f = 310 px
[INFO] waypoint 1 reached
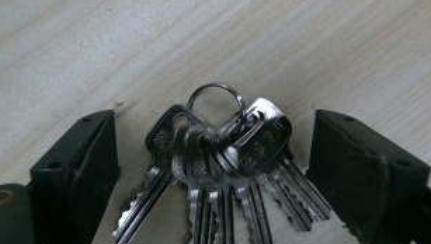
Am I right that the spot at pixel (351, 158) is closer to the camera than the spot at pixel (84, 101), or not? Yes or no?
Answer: Yes.
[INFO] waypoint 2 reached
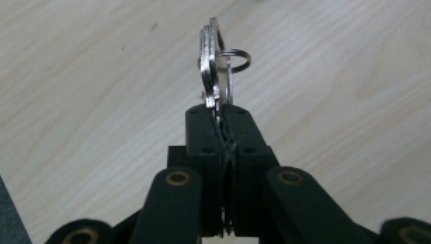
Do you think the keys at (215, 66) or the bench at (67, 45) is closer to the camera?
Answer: The keys.
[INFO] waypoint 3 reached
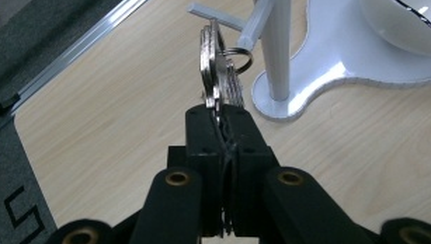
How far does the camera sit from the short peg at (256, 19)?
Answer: 12.6 cm.
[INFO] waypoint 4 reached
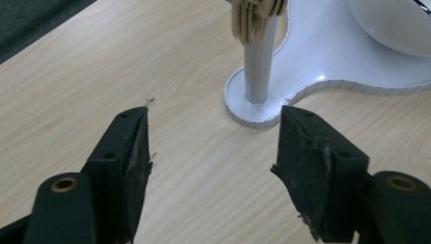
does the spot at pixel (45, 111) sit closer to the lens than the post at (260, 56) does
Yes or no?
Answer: No.
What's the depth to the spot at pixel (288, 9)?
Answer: 31.2 cm.
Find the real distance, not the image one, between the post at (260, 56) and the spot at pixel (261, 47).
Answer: 1.2 cm.
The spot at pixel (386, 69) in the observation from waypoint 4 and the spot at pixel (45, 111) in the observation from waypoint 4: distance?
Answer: 33.9 cm.
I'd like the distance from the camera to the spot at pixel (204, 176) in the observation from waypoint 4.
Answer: 27.7 cm.
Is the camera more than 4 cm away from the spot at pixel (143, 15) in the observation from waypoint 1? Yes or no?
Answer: Yes.
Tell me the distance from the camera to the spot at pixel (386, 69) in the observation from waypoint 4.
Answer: 28.2 cm.
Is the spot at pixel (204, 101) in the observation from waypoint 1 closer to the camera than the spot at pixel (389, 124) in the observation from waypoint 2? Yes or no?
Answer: Yes.
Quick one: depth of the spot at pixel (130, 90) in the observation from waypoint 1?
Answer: 10.2 cm.
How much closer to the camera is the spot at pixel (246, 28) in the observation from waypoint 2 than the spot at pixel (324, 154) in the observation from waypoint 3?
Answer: 5.5 cm.
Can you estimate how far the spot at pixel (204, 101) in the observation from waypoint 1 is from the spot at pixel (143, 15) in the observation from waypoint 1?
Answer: 3.6 cm.
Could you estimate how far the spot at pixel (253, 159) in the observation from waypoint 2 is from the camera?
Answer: 8.1 cm.
